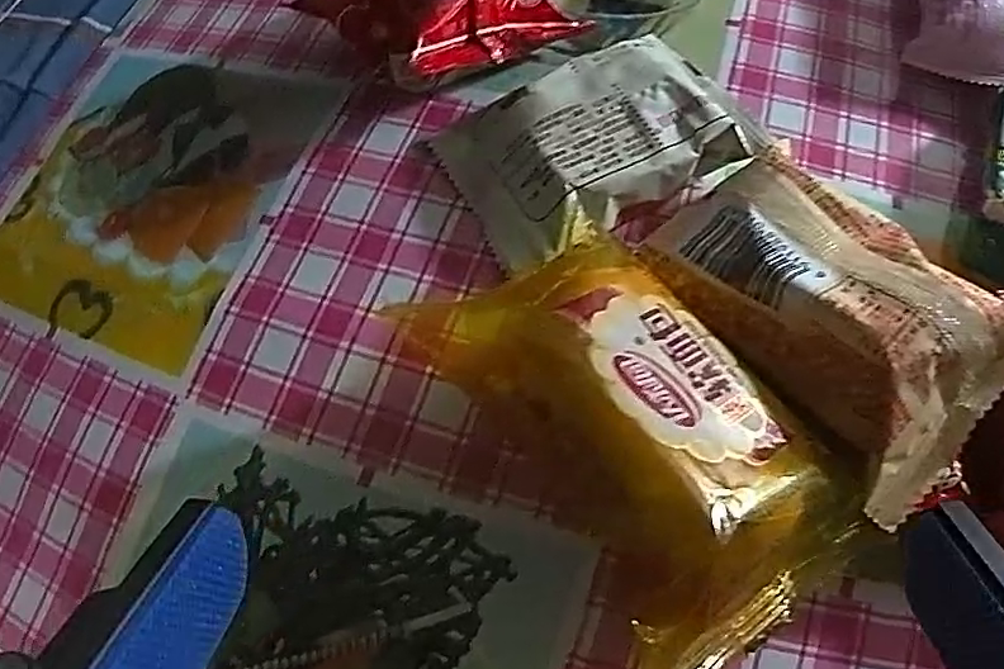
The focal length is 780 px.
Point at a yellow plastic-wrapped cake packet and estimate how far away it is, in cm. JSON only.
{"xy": [716, 502], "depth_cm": 13.8}
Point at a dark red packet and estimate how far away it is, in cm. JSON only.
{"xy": [435, 10], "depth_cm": 21.7}
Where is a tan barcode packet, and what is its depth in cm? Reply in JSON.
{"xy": [886, 349], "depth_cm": 15.3}
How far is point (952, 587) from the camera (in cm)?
9.0
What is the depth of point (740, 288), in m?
0.177
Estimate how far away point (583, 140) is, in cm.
21.9
